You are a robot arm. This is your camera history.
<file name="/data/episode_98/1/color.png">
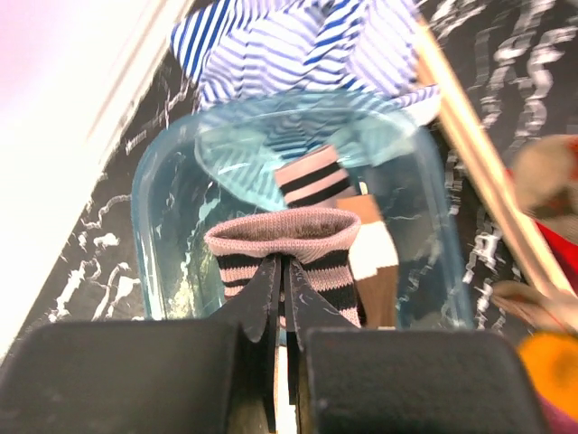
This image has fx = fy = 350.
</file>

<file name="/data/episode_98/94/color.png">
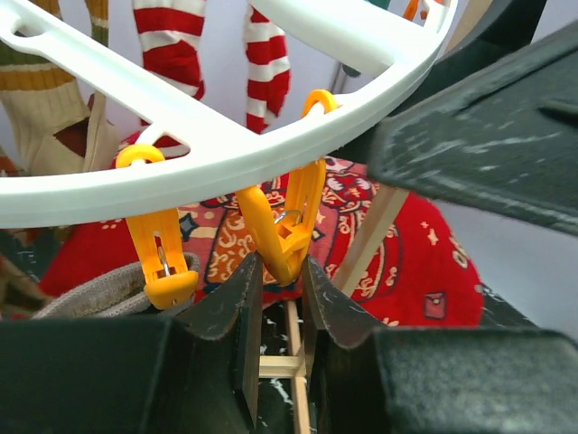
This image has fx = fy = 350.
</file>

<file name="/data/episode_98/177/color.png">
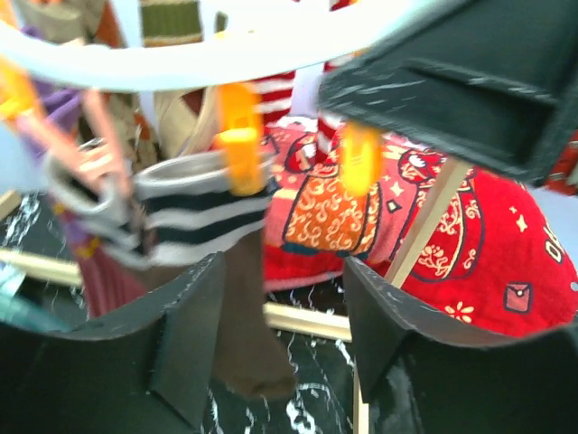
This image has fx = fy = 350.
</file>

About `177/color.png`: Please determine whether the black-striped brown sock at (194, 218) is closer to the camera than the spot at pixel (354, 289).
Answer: No
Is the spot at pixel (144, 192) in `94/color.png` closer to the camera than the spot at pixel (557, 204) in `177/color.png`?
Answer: Yes
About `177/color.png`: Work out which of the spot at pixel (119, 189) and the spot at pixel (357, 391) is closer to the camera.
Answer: spot at pixel (119, 189)
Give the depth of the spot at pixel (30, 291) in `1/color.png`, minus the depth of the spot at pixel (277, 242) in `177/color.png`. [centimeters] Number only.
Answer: -14
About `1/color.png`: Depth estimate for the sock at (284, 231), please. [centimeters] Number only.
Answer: 15
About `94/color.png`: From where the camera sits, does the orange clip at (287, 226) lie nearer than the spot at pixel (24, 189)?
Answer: No
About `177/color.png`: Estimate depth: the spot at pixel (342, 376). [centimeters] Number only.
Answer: 45
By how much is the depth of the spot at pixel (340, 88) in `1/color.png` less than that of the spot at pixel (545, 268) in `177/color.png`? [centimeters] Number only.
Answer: 23
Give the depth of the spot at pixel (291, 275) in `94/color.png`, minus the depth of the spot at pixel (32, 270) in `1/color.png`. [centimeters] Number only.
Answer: -20
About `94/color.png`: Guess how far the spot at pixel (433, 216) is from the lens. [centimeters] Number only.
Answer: 57
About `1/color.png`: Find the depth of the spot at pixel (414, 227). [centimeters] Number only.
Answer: 37
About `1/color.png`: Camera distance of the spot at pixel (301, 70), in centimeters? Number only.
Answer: 27
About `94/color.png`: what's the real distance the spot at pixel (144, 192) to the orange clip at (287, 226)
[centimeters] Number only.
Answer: 6
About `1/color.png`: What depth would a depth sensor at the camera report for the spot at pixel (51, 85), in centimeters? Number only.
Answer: 32
